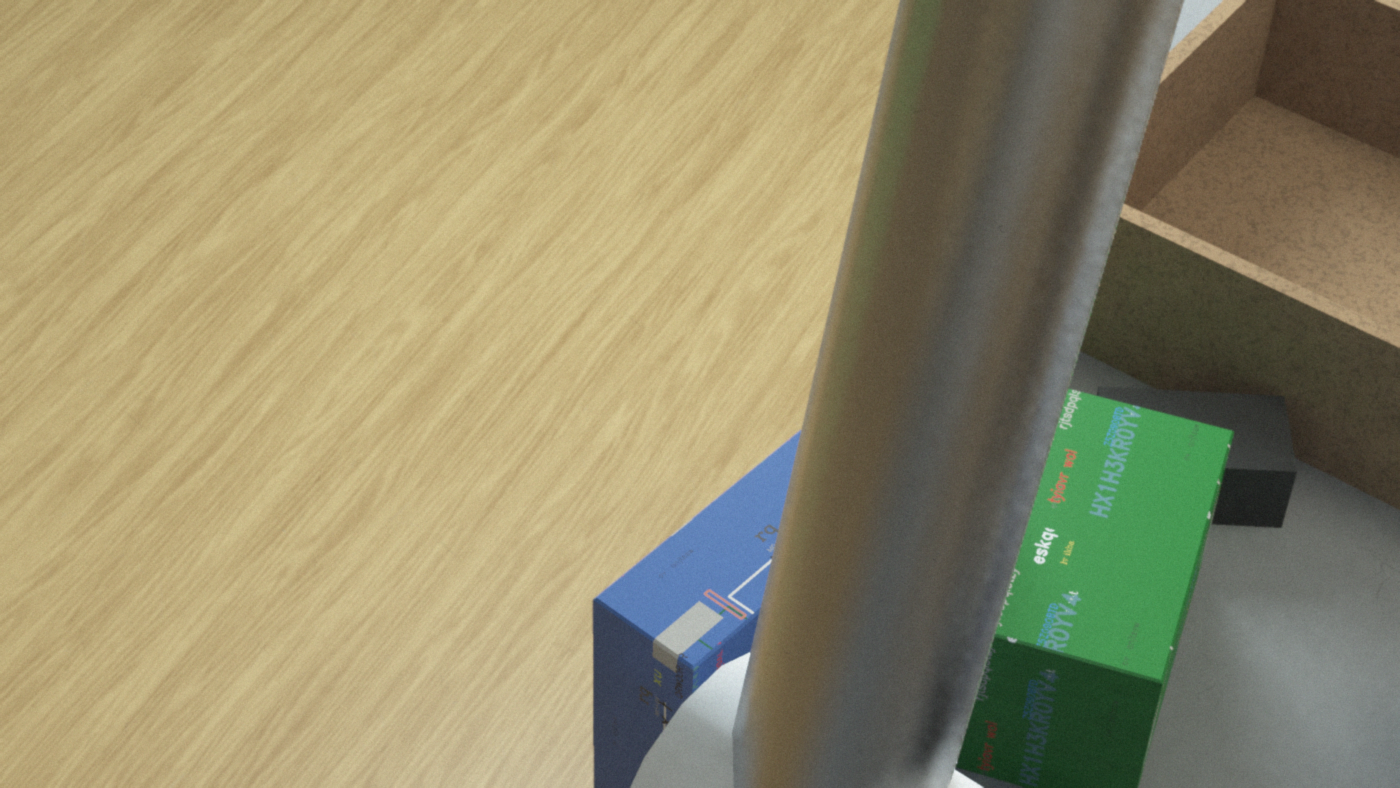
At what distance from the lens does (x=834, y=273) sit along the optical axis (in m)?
2.089

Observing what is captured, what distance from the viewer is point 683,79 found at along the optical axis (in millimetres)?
2270

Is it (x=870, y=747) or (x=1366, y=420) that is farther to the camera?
(x=1366, y=420)

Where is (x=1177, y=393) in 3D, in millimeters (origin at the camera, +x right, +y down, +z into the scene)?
(183, 0, 969)

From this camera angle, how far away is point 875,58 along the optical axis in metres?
2.299

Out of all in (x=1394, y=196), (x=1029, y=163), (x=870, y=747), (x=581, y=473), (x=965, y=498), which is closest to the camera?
(x=1029, y=163)

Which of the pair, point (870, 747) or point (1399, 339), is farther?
point (1399, 339)

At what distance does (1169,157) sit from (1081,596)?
0.312 metres

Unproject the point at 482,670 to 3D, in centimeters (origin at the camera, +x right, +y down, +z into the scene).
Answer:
(-15.3, 19.4, 178.1)

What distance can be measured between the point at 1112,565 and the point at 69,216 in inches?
56.87

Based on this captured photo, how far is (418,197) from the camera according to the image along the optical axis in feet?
7.033

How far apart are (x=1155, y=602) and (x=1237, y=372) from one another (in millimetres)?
175

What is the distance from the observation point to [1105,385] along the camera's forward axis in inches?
40.01

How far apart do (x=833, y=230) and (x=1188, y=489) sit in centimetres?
126.7

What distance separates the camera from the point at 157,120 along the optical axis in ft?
7.244

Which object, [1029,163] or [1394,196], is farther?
[1394,196]

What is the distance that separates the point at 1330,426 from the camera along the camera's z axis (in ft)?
3.180

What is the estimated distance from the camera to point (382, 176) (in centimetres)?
216.2

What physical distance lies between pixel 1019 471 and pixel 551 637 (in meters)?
1.279

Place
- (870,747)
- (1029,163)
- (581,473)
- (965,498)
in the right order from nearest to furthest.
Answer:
(1029,163) < (965,498) < (870,747) < (581,473)

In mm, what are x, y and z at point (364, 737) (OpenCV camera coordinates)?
(-230, 235, 1736)

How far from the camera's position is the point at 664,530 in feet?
6.168

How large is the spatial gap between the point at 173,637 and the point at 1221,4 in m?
0.991
